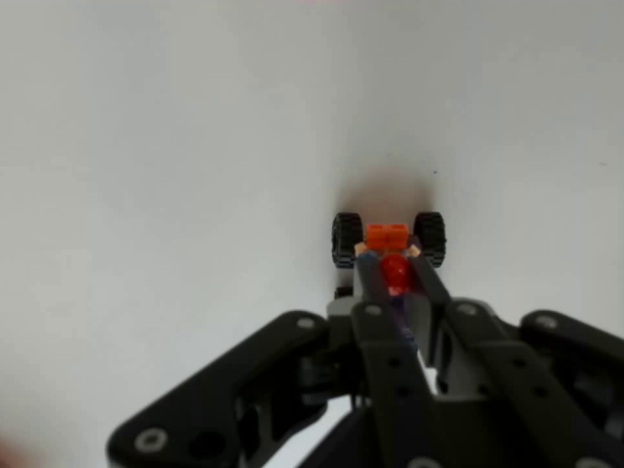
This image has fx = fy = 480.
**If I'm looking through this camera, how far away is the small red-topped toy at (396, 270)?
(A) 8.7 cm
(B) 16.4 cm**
(B) 16.4 cm

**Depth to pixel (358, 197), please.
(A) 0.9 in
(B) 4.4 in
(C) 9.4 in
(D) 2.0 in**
(C) 9.4 in

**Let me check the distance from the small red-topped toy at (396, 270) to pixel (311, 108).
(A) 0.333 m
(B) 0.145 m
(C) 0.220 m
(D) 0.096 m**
(D) 0.096 m

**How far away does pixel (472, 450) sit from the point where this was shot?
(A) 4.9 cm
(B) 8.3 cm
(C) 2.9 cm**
(B) 8.3 cm

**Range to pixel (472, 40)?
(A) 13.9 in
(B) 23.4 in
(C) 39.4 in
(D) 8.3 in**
(D) 8.3 in

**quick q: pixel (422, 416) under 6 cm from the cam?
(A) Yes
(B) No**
(B) No

